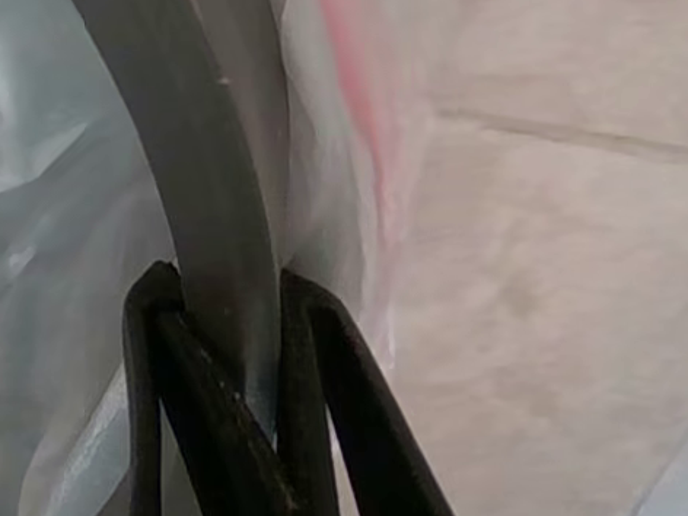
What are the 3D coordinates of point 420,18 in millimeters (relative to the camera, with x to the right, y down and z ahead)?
(28, -95, 394)

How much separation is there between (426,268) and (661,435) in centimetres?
17.7

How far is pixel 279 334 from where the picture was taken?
11.6 cm

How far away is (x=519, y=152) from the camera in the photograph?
1.408 ft

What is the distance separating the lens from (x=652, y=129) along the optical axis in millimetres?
428

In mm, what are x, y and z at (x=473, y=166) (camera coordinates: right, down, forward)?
(53, -39, 432)

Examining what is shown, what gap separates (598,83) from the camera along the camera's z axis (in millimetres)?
415

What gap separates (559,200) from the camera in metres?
0.445

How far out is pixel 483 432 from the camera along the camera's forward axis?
0.524 meters

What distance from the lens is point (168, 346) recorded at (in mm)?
110

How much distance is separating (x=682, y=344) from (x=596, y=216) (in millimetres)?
96

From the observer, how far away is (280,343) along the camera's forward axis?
116 mm

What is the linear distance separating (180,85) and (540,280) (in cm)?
38.3

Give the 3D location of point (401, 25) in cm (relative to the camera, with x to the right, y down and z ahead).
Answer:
(2.0, -9.3, 39.4)

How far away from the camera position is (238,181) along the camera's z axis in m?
0.108
